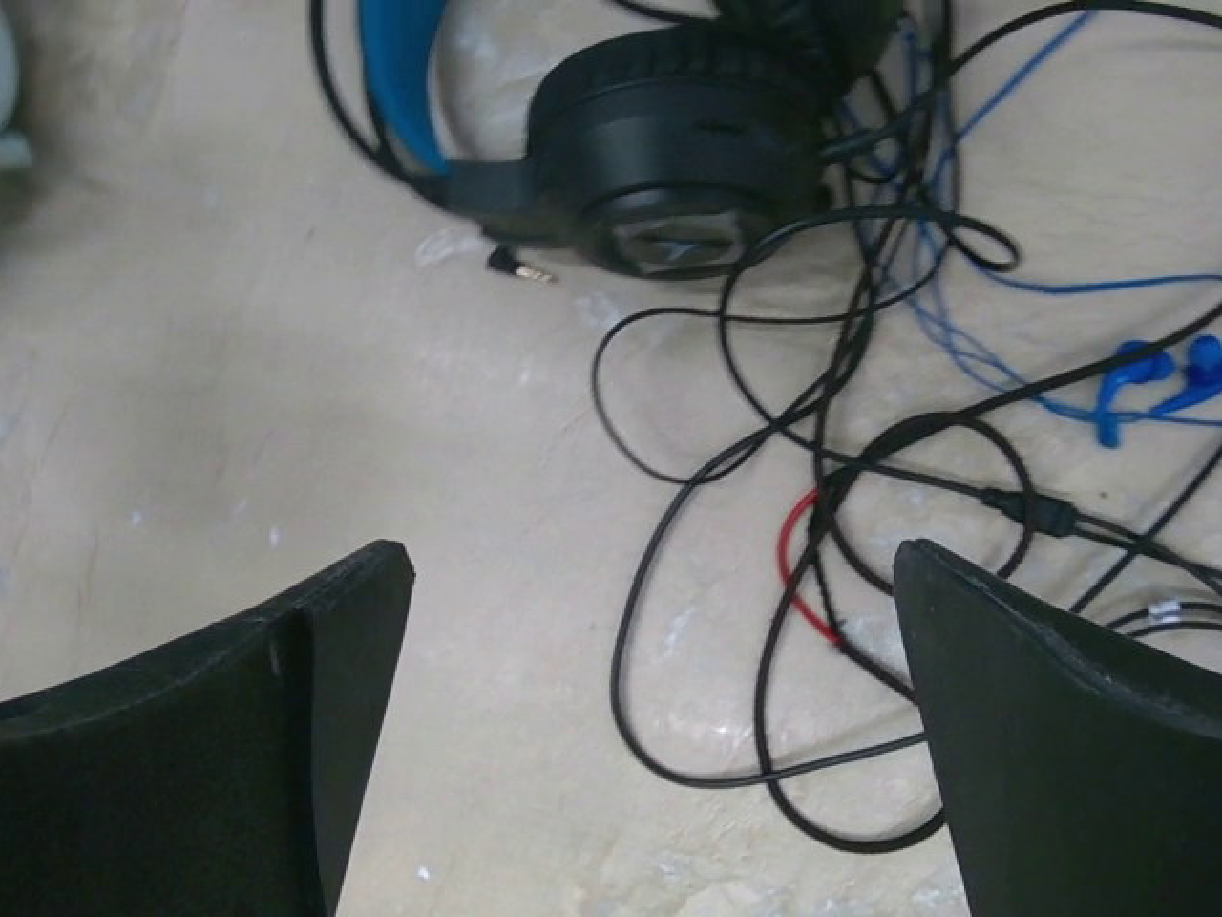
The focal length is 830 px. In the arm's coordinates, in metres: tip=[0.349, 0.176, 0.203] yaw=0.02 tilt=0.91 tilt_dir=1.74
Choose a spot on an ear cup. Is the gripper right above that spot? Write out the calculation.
Ear cup: at (674, 132)
Where the gripper would land: (743, 510)
Error right in the picture ≈ -0.011 m
Error up in the picture ≈ 0.114 m
Picture right, in the arm's axes = (cos(yaw), sin(yaw)) = (cos(0.02), sin(0.02)) = (1.000, 0.020)
Picture up, in the arm's axes = (-sin(yaw), cos(yaw)) = (-0.020, 1.000)
Move = error right × picture right + error up × picture up = -0.011 × (1.000, 0.020) + 0.114 × (-0.020, 1.000) = (-0.013, 0.114) m
New position = tip + move = (0.349, 0.176) + (-0.013, 0.114) = (0.336, 0.290) m
Distance to move = √((-0.013)² + 0.114²) = 0.115 m
Lined up (within 0.02 m)? 0.115 ≥ 0.02, so no
